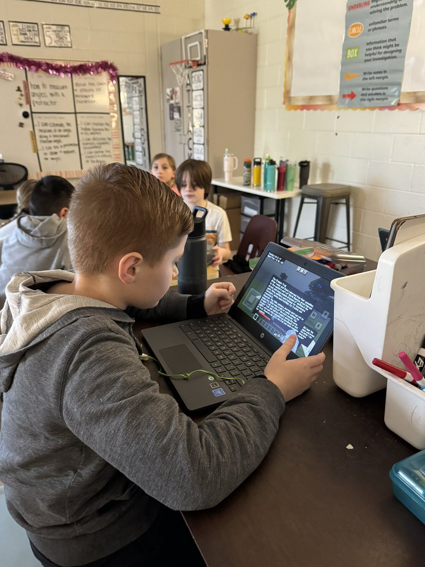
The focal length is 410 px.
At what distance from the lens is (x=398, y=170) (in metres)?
2.77

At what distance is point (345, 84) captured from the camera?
9.76 feet

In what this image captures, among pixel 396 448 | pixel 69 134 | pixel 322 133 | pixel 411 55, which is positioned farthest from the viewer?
pixel 69 134

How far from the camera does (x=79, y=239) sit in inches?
28.0

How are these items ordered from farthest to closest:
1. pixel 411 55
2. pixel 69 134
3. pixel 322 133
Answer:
pixel 69 134
pixel 322 133
pixel 411 55

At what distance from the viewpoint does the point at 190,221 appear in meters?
0.78

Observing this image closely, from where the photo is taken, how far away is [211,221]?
2.53m

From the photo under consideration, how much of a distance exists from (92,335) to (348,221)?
2840mm

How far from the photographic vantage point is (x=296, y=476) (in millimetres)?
613

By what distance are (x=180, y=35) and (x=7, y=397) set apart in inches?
190

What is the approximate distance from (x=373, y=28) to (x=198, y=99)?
1683mm

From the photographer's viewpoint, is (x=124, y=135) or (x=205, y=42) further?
(x=124, y=135)

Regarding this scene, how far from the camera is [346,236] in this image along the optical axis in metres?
3.24

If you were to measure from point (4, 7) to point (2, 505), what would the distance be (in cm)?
433

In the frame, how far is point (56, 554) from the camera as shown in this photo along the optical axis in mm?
757

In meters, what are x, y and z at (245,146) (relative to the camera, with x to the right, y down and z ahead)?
(0.33, -1.37, 4.08)

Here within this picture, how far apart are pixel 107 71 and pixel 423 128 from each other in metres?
3.20

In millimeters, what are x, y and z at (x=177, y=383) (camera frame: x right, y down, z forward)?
(-69, 197, 806)

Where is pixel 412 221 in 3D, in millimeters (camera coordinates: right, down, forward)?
(329, -102, 676)

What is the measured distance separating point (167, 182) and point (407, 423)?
272 cm

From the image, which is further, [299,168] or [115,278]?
[299,168]

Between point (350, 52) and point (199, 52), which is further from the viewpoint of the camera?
point (199, 52)

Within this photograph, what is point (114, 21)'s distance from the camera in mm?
4147
